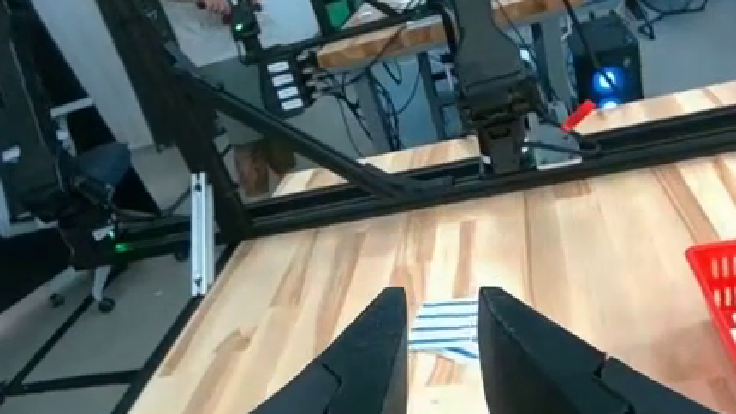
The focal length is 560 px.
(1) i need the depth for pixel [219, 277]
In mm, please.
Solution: Approximately 695 mm.
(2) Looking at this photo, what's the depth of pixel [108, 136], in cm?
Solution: Approximately 314.9 cm.
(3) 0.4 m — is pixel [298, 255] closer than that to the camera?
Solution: No.
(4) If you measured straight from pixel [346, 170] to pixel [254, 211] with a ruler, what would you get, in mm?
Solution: Approximately 177 mm.
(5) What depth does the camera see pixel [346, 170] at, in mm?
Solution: Approximately 679 mm.
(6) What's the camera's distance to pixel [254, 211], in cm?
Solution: Approximately 78.5 cm.
